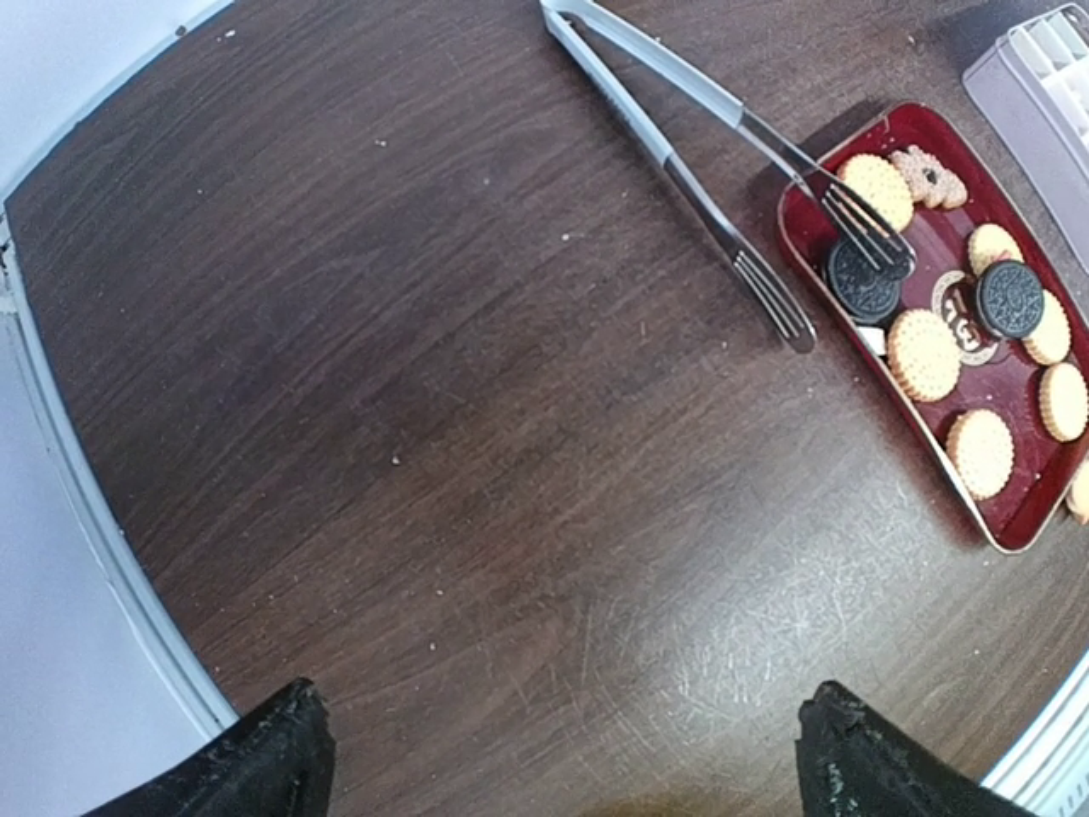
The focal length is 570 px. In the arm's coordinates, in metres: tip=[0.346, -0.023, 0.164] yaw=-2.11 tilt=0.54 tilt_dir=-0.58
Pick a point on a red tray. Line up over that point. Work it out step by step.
Red tray: at (999, 383)
Going straight down, the gripper lands at: (557, 585)
Gap right in the image ≈ 0.258 m
Gap up in the image ≈ 0.098 m
Image right, in the arm's axes = (cos(yaw), sin(yaw)) = (cos(-2.11), sin(-2.11)) = (-0.513, -0.858)
Image up, in the arm's axes = (-sin(yaw), cos(yaw)) = (0.858, -0.513)
Move = gap right × image right + gap up × image up = 0.258 × (-0.513, -0.858) + 0.098 × (0.858, -0.513) = (-0.048, -0.272) m
Goal = tip + move = (0.346, -0.023) + (-0.048, -0.272) = (0.298, -0.295) m
Distance to move = √((-0.048)² + (-0.272)²) = 0.276 m
Already lined up (within 0.02 m)? 0.276 ≥ 0.02, so no
